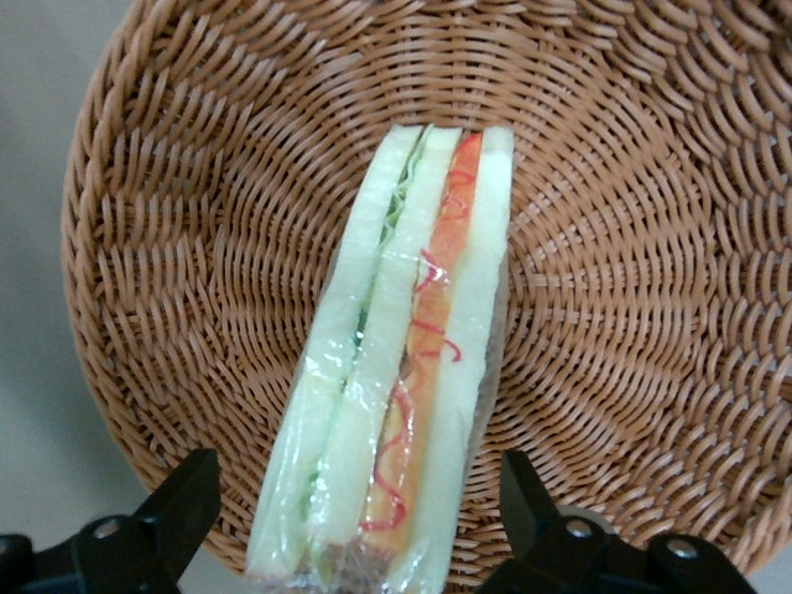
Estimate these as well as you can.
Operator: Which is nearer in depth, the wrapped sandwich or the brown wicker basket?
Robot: The wrapped sandwich
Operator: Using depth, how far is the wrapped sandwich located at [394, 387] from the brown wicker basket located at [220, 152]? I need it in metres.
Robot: 0.140 meters
